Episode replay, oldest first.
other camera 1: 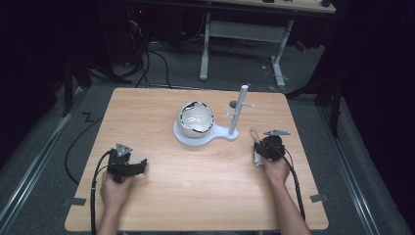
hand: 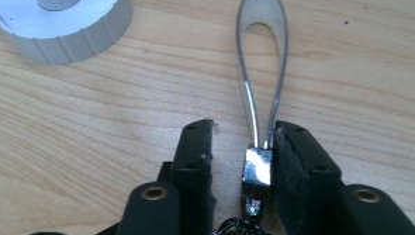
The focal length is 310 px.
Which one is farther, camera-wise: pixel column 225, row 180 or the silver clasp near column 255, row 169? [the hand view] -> pixel column 225, row 180
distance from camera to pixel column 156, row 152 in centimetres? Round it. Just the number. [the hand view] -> 12
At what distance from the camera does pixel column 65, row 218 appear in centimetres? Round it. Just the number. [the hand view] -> 11
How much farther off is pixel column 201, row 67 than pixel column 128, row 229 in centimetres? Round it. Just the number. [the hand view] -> 8
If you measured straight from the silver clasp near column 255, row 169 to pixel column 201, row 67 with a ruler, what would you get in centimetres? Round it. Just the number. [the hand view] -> 7
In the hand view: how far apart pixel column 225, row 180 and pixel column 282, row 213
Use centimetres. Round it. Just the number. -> 3
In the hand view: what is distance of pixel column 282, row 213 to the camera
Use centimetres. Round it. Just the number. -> 8
